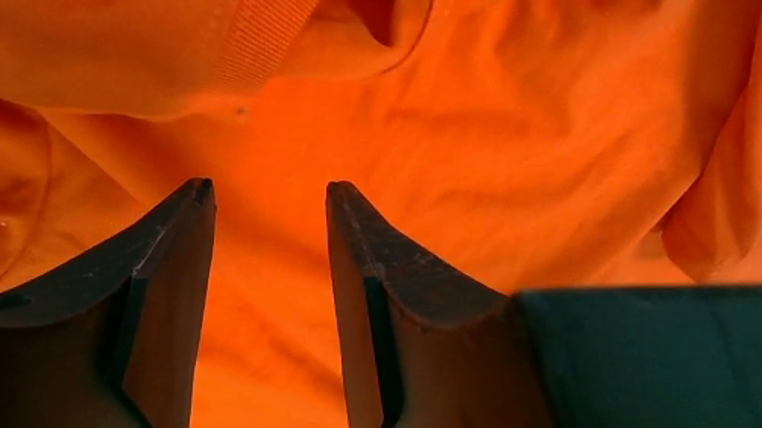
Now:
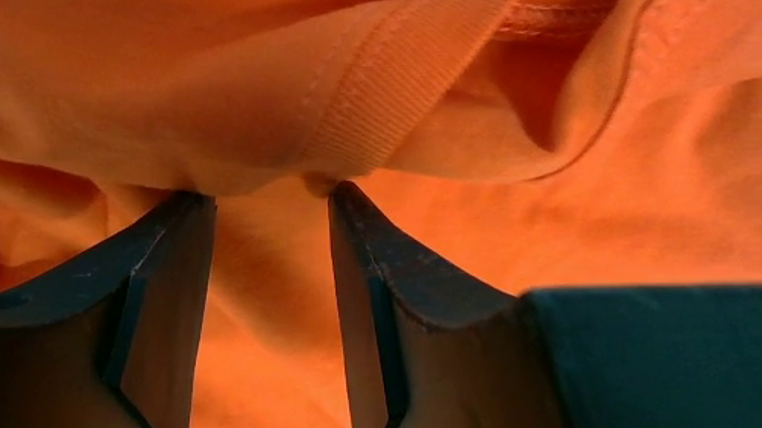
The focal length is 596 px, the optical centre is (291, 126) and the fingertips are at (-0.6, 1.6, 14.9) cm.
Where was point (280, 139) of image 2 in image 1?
[192, 63]
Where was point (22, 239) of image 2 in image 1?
out of view
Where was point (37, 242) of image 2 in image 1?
out of view
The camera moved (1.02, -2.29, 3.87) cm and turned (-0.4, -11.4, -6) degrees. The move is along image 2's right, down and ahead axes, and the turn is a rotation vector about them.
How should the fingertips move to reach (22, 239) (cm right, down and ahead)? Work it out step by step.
Same point in image 1: out of view, so can't triangulate
Depth ≈ 14.6 cm
Right of the camera = (x − centre x) × depth ÷ focal length = (22 − 291) × 14.6 ÷ 596 = -6.6 cm
Down from the camera = (y − centre y) × depth ÷ focal length = (239 − 126) × 14.6 ÷ 596 = 2.8 cm
From the fingertips = (right, down, depth) − fingertips = (-6.6, 2.8, 14.6) − (-0.6, 1.6, 14.9) = (-6.0, 1.2, -0.3) cm
Between the fingers? no
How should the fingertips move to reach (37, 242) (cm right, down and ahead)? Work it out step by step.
Same point in image 1: out of view, so can't triangulate
Depth ≈ 14.7 cm
Right of the camera = (x − centre x) × depth ÷ focal length = (37 − 291) × 14.7 ÷ 596 = -6.3 cm
Down from the camera = (y − centre y) × depth ÷ focal length = (242 − 126) × 14.7 ÷ 596 = 2.9 cm
From the fingertips = (right, down, depth) − fingertips = (-6.3, 2.9, 14.7) − (-0.6, 1.6, 14.9) = (-5.7, 1.3, -0.2) cm
Between the fingers? no
